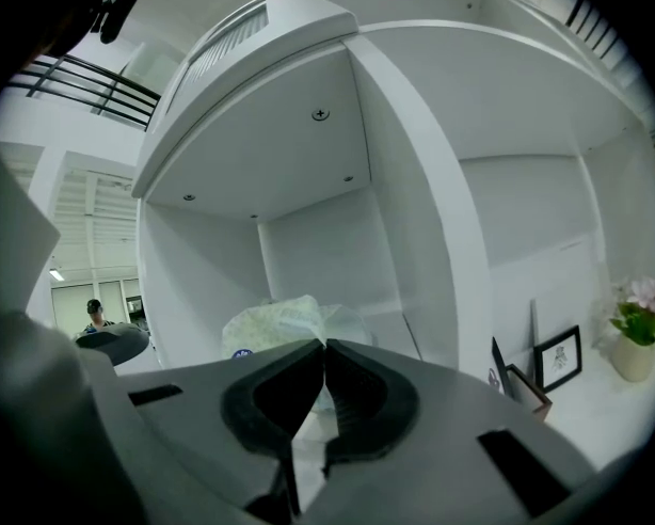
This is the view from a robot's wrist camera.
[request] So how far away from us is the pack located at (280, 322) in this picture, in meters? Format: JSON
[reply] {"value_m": 0.13}
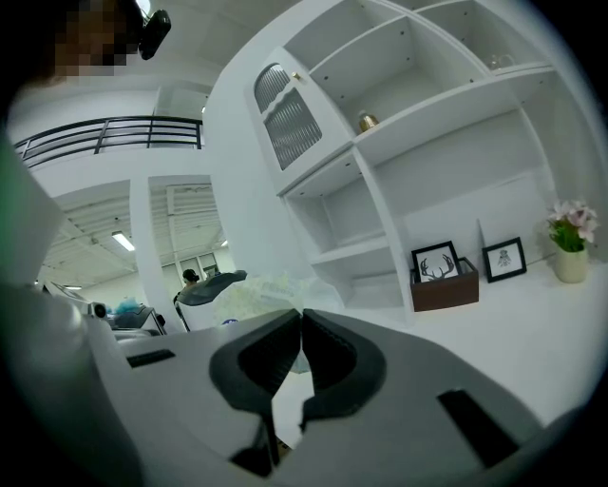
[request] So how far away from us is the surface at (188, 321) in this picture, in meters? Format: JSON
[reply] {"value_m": 0.68}
